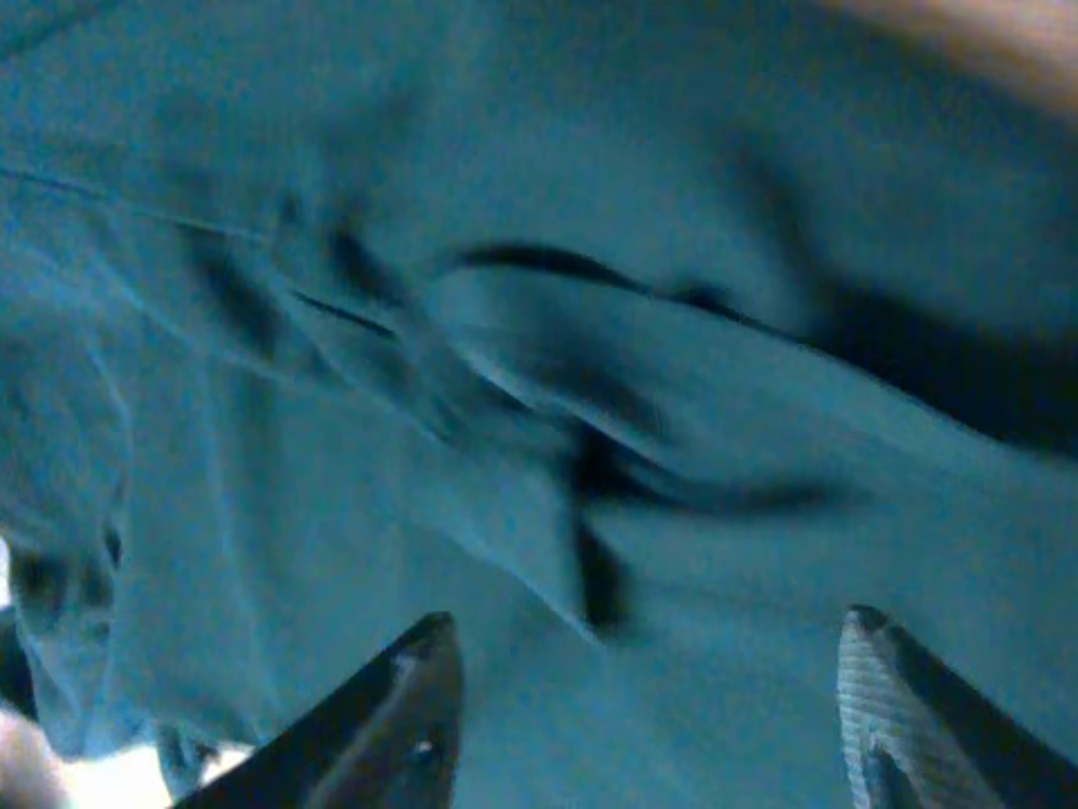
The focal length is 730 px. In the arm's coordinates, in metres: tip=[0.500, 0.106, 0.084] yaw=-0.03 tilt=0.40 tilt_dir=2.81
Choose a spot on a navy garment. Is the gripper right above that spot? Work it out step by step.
Navy garment: at (611, 326)
Going straight down, the gripper lands at: (796, 433)
Offset right in the image ≈ -0.049 m
Offset up in the image ≈ 0.023 m
Image right, in the arm's axes = (cos(yaw), sin(yaw)) = (cos(-0.03), sin(-0.03)) = (1.000, -0.030)
Image up, in the arm's axes = (-sin(yaw), cos(yaw)) = (0.030, 1.000)
Move = offset right × image right + offset up × image up = -0.049 × (1.000, -0.030) + 0.023 × (0.030, 1.000) = (-0.048, 0.024) m
Target = tip + move = (0.500, 0.106) + (-0.048, 0.024) = (0.452, 0.130) m
Length of the move = √((-0.048)² + 0.024²) = 0.054 m
Lined up (within 0.02 m)? 0.054 ≥ 0.02, so no
